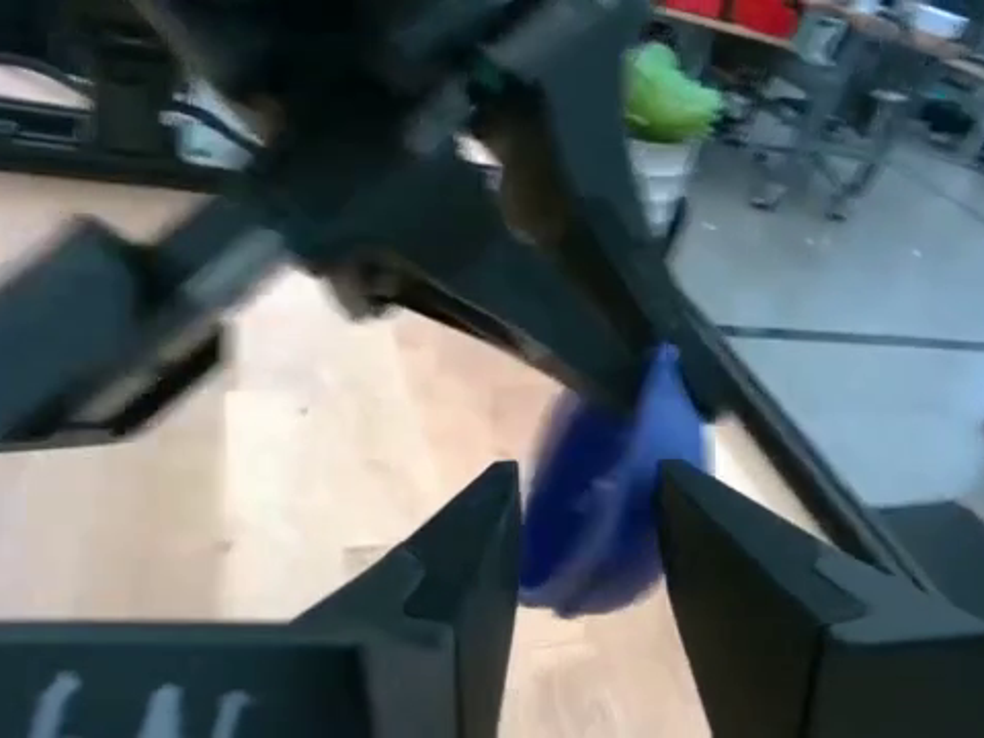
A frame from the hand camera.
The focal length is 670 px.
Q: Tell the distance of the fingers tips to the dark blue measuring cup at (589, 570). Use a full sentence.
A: The straight-line distance between the gripper tips and the dark blue measuring cup at (589, 570) is 0.018 metres.
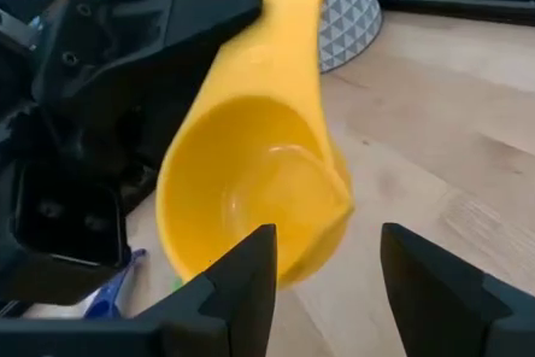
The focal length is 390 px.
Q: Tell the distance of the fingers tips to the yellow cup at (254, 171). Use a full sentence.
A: The straight-line distance between the gripper tips and the yellow cup at (254, 171) is 0.042 metres.
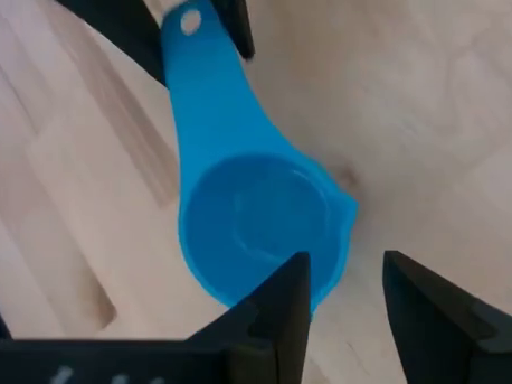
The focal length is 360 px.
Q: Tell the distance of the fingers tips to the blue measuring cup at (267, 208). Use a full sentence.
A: The straight-line distance between the gripper tips and the blue measuring cup at (267, 208) is 0.068 metres.
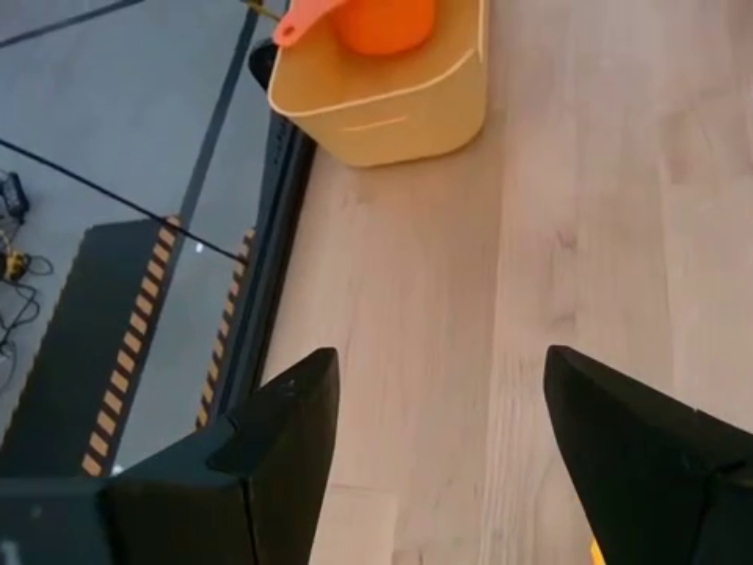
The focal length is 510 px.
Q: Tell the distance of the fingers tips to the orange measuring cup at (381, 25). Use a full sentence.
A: The straight-line distance between the gripper tips and the orange measuring cup at (381, 25) is 0.350 metres.
